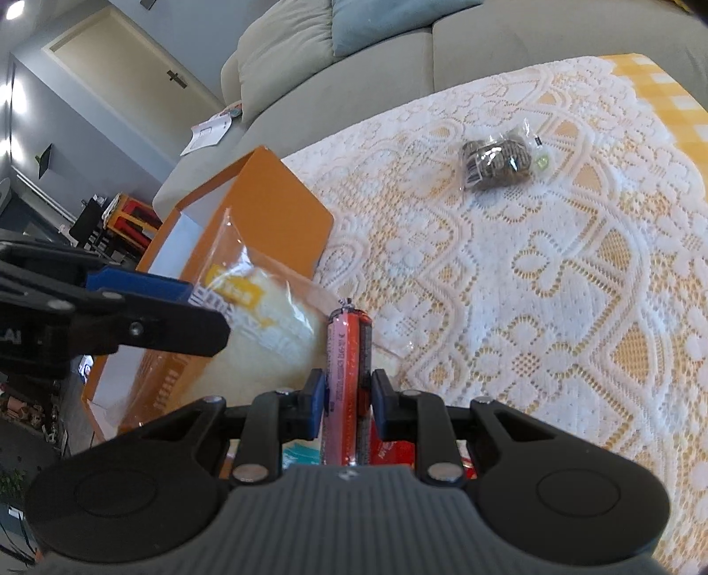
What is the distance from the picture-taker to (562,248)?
0.609 ft

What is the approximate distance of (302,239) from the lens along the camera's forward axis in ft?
1.022

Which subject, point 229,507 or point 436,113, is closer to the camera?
point 229,507

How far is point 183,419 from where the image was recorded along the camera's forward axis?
0.244ft

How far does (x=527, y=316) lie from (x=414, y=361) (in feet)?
0.259

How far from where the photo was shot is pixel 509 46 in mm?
359

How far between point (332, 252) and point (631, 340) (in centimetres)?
26.9

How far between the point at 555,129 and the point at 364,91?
0.431 metres

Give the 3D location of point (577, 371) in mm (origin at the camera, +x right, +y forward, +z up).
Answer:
(123, 147, -40)

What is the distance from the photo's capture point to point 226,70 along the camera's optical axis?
3.720 ft

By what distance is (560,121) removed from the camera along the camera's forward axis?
9.20 inches

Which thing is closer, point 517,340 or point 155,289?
point 155,289

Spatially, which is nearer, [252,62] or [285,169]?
[285,169]

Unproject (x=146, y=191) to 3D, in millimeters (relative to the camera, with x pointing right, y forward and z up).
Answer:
(-1683, 2263, 889)

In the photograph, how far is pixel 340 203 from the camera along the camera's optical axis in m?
0.366

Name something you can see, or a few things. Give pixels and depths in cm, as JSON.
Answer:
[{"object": "orange box", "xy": [275, 212], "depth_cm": 28.7}, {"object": "red sausage stick", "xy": [348, 354], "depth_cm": 14.5}]

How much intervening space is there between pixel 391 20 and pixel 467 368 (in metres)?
0.851

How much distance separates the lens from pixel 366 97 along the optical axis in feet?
1.749
